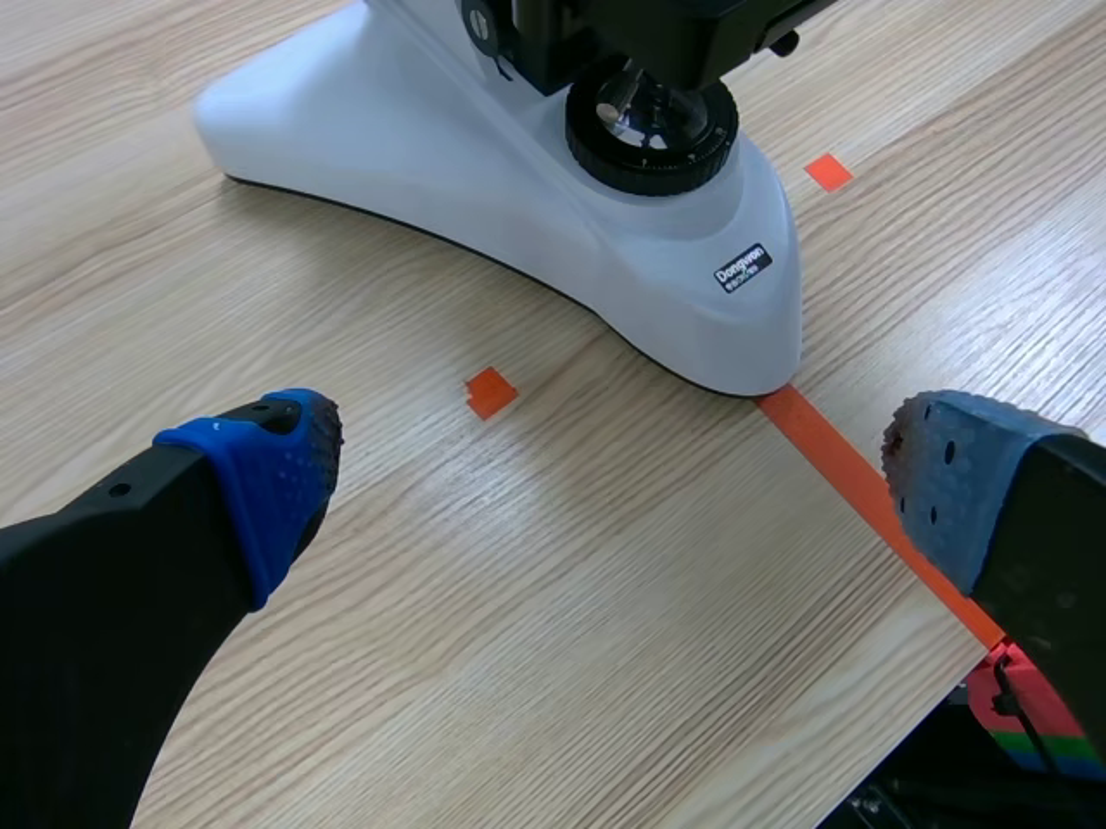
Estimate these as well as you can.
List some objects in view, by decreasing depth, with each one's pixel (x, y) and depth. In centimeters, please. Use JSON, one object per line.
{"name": "orange tape", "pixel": [828, 171], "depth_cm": 34.9}
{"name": "orange tape", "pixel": [489, 391], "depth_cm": 29.6}
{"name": "orange tape", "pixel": [814, 437], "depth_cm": 29.0}
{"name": "white microscope", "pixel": [597, 152], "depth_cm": 23.9}

